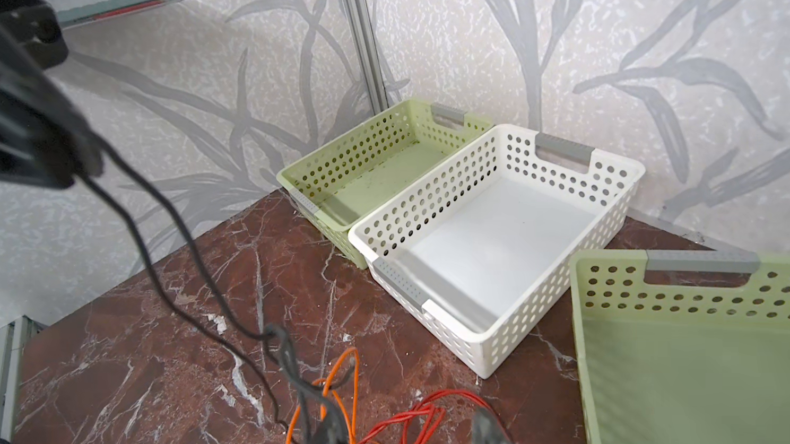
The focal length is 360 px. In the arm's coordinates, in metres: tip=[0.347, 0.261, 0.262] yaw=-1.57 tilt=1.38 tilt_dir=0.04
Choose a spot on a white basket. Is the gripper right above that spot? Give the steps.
White basket: at (596, 174)
Going straight down, the gripper lands: below the image
Error right in the image: about 0.217 m
Error up in the image: about 0.346 m
Image right, in the arm's axes = (cos(yaw), sin(yaw)) = (cos(-1.57), sin(-1.57)) = (0.001, -1.000)
Image up, in the arm's axes = (-sin(yaw), cos(yaw)) = (1.000, 0.001)
Move = error right * image right + error up * image up = 0.217 * (0.001, -1.000) + 0.346 * (1.000, 0.001) = (0.346, -0.217) m
Target = tip + move = (0.347, 0.261) + (0.346, -0.217) = (0.693, 0.044) m
Length of the move = sqrt(0.346^2 + (-0.217)^2) = 0.408 m
Lined up (within 0.02 m)? 0.408 >= 0.02, so no
